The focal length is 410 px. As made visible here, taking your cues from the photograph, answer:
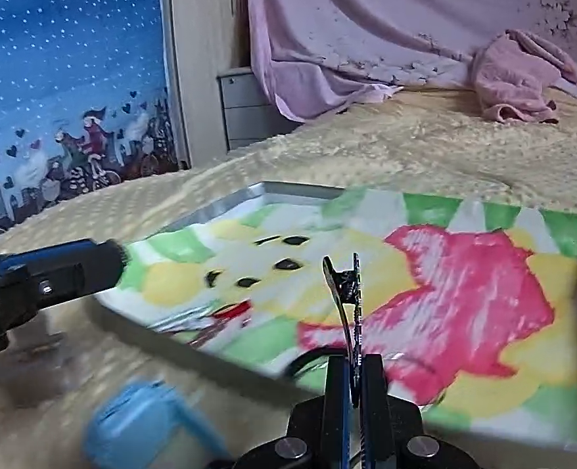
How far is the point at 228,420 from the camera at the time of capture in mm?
187

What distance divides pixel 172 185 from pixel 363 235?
11.91 inches

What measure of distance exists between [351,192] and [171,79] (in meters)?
1.142

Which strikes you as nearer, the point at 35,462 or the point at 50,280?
the point at 50,280

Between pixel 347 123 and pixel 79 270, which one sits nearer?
pixel 79 270

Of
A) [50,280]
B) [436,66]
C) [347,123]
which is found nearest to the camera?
[50,280]

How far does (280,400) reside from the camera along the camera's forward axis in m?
0.183

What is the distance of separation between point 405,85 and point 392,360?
1.137 m

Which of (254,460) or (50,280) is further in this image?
(50,280)

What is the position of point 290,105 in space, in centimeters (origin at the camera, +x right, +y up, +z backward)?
(0.0, 44.6, -135.0)

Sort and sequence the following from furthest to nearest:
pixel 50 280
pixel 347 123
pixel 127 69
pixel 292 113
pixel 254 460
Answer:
pixel 292 113, pixel 127 69, pixel 347 123, pixel 50 280, pixel 254 460

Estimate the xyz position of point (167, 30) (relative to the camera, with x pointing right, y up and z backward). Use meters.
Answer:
(-0.431, 0.692, -1.210)

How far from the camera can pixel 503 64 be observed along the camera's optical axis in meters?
0.992

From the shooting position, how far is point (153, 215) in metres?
0.429

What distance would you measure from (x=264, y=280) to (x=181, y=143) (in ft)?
3.921

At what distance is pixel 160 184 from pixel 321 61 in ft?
3.067

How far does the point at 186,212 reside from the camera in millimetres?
436

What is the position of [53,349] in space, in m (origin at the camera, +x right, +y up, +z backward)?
(-0.152, -0.068, -0.218)

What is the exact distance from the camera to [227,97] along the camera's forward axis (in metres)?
1.496

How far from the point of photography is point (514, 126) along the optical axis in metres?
0.757

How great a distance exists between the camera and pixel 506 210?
32.4cm

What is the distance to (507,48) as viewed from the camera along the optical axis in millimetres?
1049

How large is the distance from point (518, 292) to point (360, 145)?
46.7 centimetres
